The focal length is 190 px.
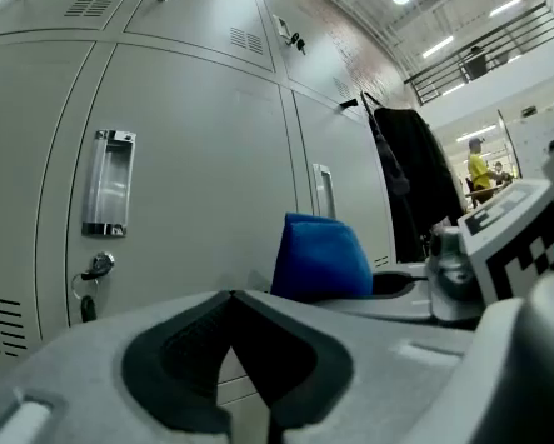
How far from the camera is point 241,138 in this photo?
0.728 feet

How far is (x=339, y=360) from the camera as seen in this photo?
0.183 feet

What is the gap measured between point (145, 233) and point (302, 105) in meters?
0.320

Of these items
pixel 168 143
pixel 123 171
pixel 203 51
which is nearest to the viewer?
pixel 123 171

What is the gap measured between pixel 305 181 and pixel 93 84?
1.005ft

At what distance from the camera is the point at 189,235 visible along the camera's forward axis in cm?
17.2

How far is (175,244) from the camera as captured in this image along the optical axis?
162 millimetres

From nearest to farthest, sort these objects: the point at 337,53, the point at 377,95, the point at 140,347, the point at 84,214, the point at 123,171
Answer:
the point at 140,347 → the point at 84,214 → the point at 123,171 → the point at 337,53 → the point at 377,95

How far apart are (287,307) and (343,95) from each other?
50.9cm

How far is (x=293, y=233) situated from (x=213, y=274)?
92 millimetres

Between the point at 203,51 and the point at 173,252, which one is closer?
the point at 173,252

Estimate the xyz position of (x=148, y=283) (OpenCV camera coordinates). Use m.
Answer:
(-0.114, 0.059, 0.143)

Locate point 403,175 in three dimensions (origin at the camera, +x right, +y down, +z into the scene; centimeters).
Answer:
(58.4, -19.6, 80.7)

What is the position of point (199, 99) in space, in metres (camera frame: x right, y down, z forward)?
(-0.091, -0.154, 0.192)

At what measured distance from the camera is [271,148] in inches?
9.78

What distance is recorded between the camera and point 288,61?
316mm

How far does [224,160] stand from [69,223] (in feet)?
0.568

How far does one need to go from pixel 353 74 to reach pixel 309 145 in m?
1.981

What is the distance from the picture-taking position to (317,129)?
0.318 metres

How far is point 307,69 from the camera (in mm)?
349

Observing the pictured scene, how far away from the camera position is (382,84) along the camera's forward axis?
7.044ft

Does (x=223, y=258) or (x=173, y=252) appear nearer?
(x=173, y=252)

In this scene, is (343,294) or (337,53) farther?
(337,53)
